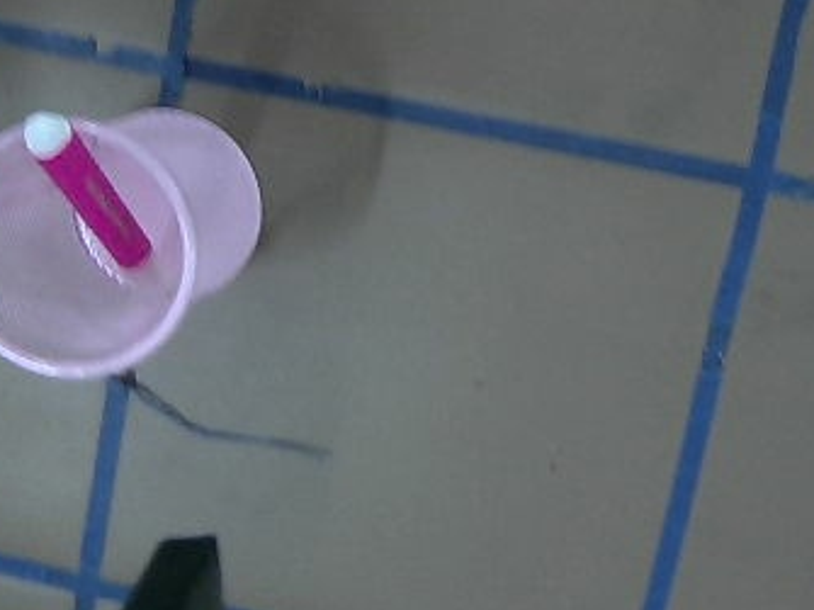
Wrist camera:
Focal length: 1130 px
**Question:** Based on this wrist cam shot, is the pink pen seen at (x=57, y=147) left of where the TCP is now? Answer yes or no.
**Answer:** Yes

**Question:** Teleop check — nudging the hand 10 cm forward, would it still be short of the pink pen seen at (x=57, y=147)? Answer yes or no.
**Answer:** Yes

